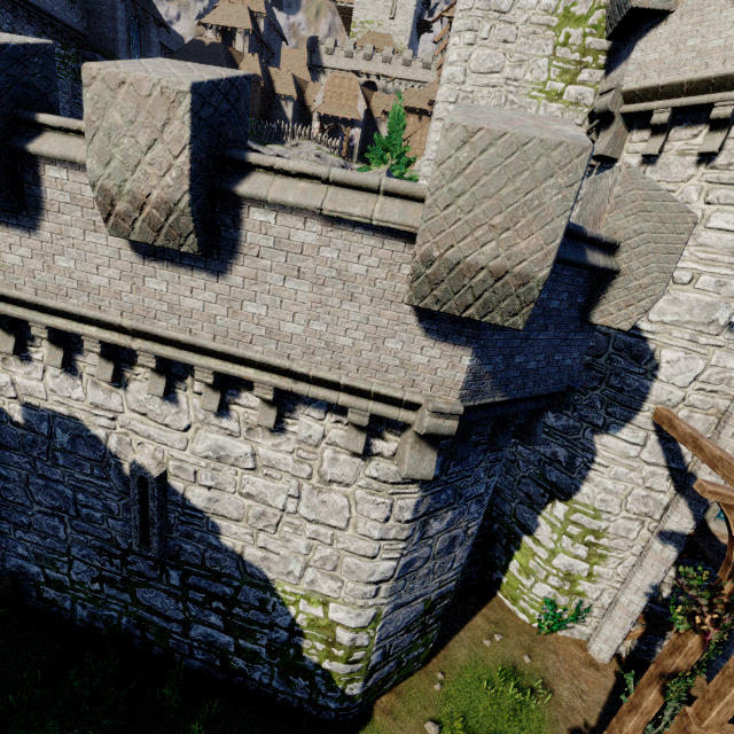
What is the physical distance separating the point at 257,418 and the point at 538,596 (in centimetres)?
1073

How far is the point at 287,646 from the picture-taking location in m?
7.86

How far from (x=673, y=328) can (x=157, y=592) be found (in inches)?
510

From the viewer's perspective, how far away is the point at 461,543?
8016 mm

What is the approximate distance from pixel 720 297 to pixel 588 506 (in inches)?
231

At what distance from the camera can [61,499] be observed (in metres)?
7.82

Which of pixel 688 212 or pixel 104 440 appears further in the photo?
pixel 104 440

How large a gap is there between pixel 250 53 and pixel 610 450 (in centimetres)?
5684

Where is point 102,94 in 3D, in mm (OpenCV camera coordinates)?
(-2912, -3001, 4043)

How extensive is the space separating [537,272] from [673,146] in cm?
773

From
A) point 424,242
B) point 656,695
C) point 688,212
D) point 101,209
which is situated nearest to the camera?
point 424,242

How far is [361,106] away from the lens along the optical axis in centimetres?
4472

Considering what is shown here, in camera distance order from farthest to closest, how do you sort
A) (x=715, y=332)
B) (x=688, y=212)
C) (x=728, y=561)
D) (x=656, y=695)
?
1. (x=715, y=332)
2. (x=656, y=695)
3. (x=728, y=561)
4. (x=688, y=212)

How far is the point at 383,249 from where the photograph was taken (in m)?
4.50

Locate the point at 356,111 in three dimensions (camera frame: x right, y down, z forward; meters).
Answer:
(-1.33, -31.14, 44.78)

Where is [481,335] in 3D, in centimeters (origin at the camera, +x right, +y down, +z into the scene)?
(146, -40, 470)

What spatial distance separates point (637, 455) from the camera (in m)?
9.18

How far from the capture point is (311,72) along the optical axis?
190ft

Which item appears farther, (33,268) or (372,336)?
(33,268)

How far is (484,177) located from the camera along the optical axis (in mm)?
3482

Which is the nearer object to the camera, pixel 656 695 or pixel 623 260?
pixel 623 260

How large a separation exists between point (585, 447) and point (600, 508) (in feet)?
5.45

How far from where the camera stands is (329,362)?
16.7 feet
